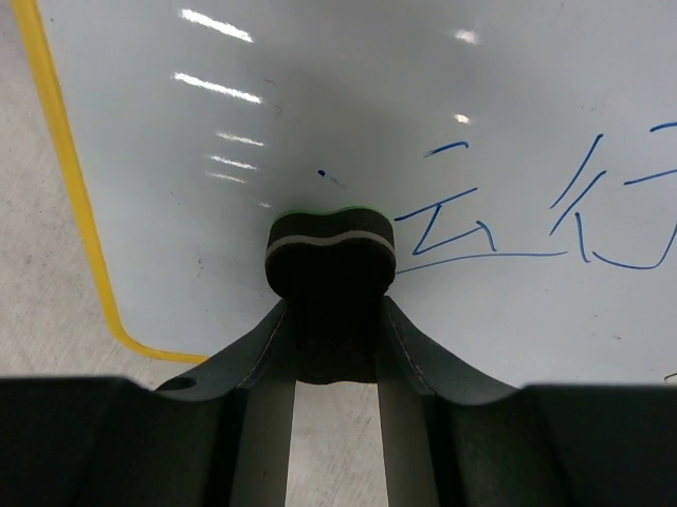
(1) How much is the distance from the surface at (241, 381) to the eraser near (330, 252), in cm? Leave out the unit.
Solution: 5.3
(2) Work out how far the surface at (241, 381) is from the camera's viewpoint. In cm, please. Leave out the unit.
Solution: 7.5
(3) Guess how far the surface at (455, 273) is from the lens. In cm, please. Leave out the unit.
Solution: 14.6
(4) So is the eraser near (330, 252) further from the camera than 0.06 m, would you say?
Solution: Yes
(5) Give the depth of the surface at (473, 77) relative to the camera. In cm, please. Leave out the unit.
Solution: 10.5
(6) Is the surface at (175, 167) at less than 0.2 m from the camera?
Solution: Yes
